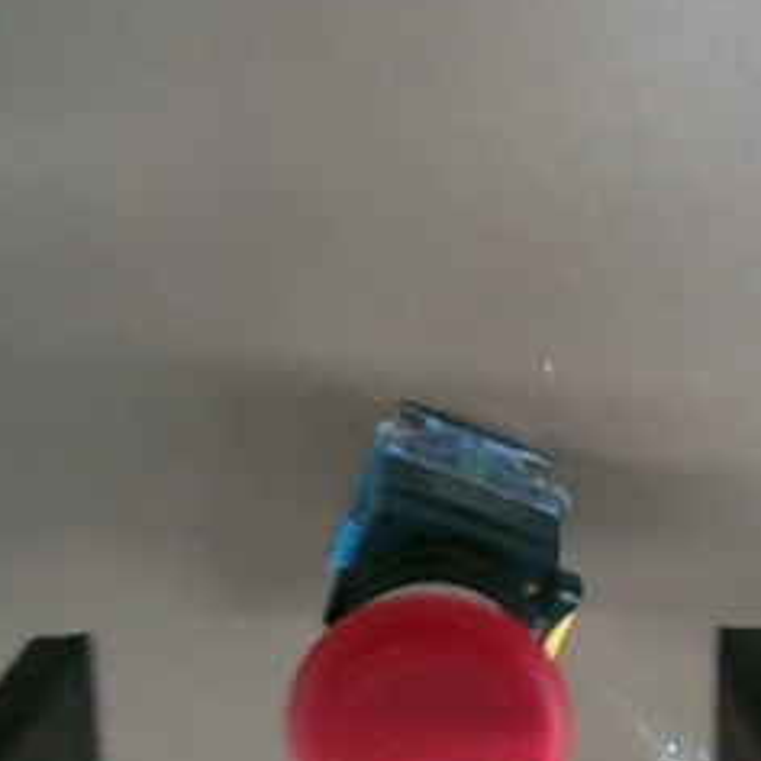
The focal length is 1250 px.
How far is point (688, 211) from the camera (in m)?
0.230
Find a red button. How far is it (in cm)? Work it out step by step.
Position in the image: (430, 707)
Edges: (288, 723), (569, 723)
Span in pixels = 569 − 288 = 281 px
Physical span ≈ 3.8 cm
Depth = focal length × physical span / span in pixels = 1250 × 3.8 / 281 = 16.9 cm
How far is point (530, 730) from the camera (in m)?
0.168
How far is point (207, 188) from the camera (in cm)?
23.0
